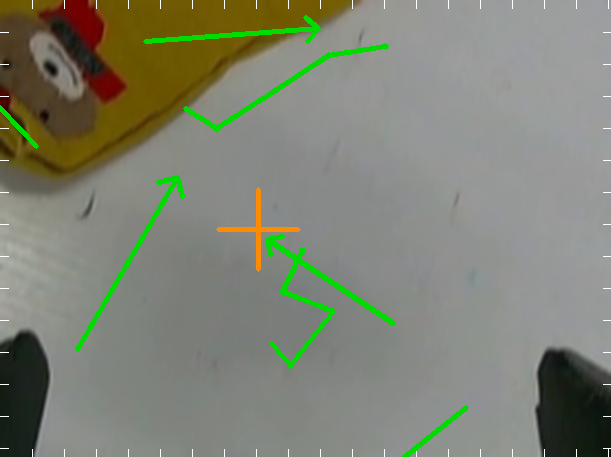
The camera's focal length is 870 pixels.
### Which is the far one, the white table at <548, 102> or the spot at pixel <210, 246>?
white table at <548, 102>

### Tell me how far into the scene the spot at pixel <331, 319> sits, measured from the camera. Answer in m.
0.372

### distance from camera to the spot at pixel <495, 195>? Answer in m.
0.412

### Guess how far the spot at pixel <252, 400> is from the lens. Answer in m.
0.354

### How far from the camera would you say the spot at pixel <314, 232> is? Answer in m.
0.375

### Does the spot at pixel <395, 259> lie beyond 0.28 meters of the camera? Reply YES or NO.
YES

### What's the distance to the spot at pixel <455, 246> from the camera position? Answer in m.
0.400

